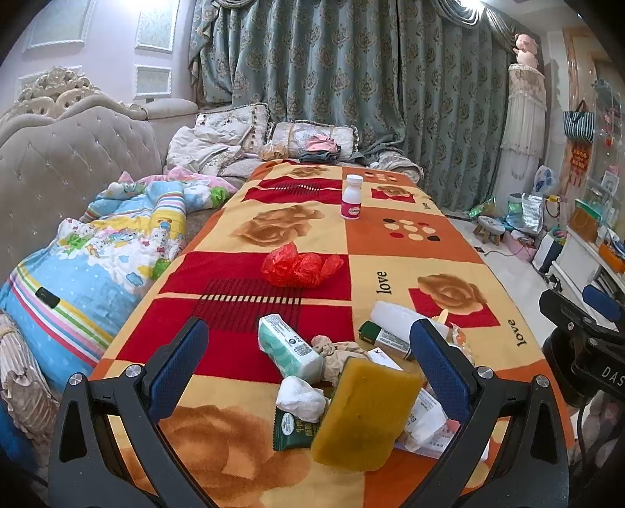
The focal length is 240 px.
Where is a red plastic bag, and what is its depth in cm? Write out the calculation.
Location: (299, 268)
Endpoints: (264, 258), (331, 277)
Apparent size = √((331 - 264)² + (277 - 258)²) = 70 px
Real size ≈ 10.6 cm
Distance = focal length · real size / apparent size = 240 · 10.6 / 70 = 36.3 cm
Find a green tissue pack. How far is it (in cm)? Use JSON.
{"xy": [287, 348], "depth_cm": 21.1}
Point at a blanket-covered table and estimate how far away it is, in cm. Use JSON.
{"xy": [406, 246], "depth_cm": 48.0}
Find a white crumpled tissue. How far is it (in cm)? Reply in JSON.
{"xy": [301, 397], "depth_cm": 17.6}
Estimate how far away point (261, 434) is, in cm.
17.8
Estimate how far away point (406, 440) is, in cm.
14.8
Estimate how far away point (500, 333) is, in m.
0.276
